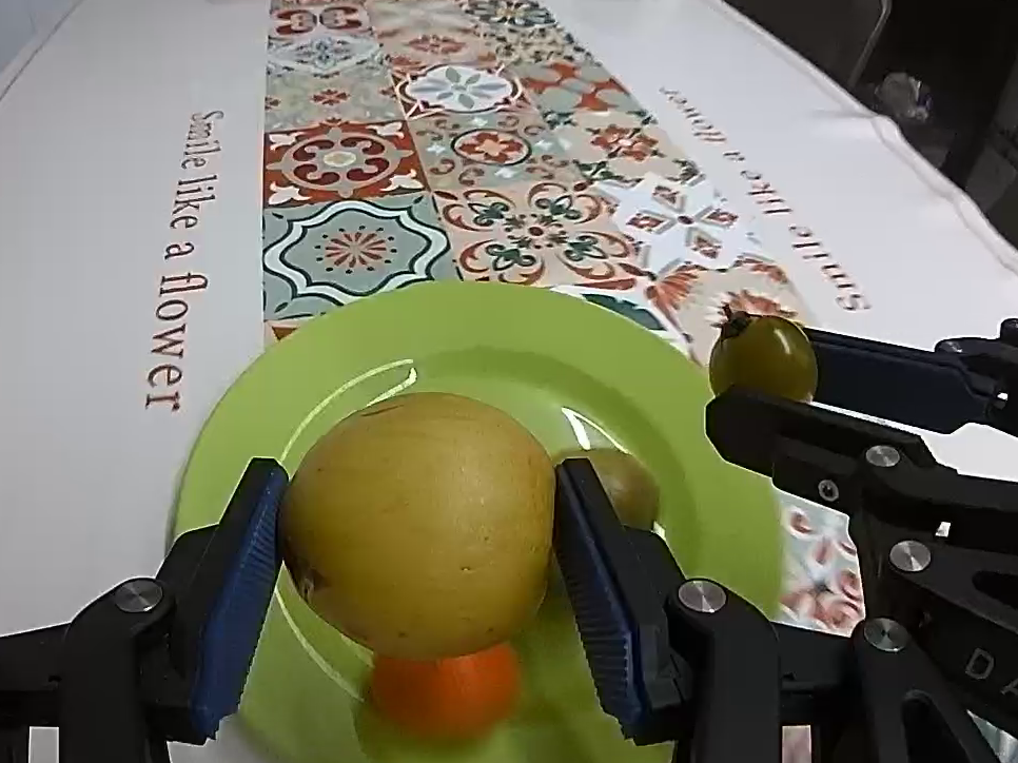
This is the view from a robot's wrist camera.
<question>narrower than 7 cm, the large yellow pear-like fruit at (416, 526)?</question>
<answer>yes</answer>
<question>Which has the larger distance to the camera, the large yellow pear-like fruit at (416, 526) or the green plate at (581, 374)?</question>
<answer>green plate</answer>
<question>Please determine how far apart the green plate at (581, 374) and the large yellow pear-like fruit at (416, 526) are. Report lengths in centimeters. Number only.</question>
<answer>18.3</answer>
